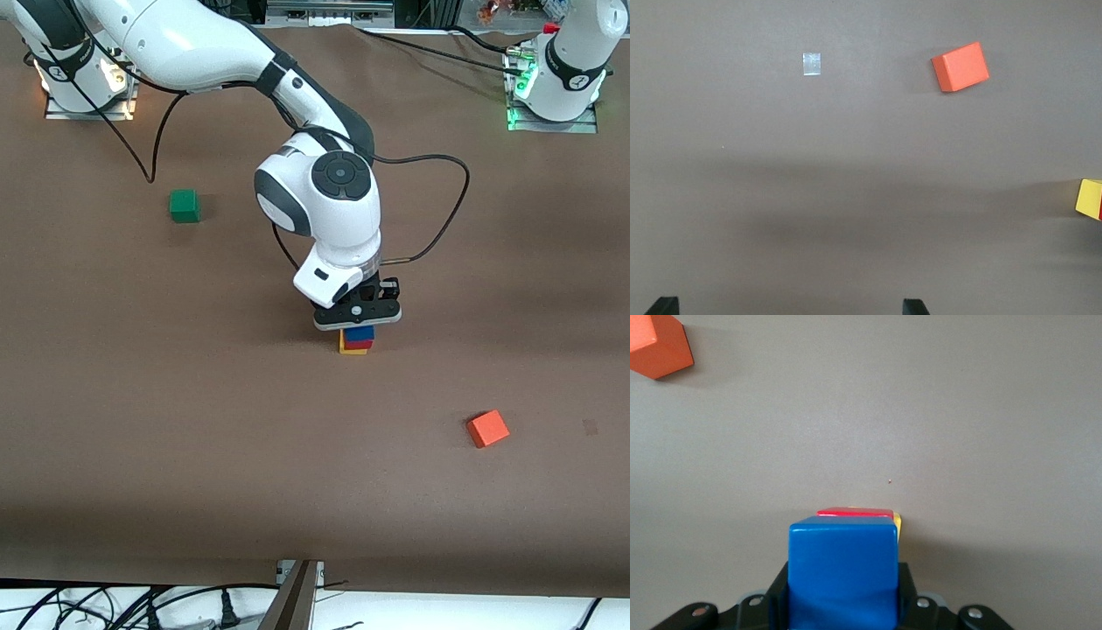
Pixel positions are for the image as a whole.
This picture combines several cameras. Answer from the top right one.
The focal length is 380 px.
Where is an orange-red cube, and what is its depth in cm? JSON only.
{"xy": [960, 67], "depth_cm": 48.2}
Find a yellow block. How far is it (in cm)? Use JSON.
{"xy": [1090, 199], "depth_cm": 53.4}
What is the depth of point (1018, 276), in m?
0.583
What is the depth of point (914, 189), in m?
0.560
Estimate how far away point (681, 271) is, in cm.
58.5
